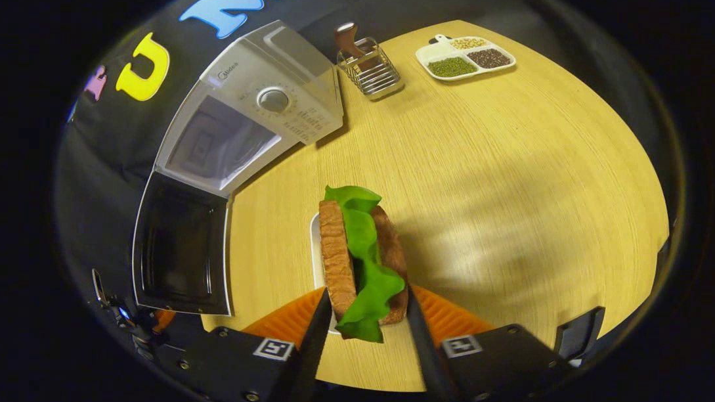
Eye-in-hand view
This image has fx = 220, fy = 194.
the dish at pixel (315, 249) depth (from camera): 22.3 cm
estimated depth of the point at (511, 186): 16.8 cm
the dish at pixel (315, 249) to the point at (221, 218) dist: 37.7 cm
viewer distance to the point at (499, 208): 16.9 cm
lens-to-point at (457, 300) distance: 16.0 cm
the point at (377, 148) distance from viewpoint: 27.3 cm
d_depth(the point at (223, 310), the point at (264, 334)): 28.0 cm
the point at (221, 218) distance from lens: 45.2 cm
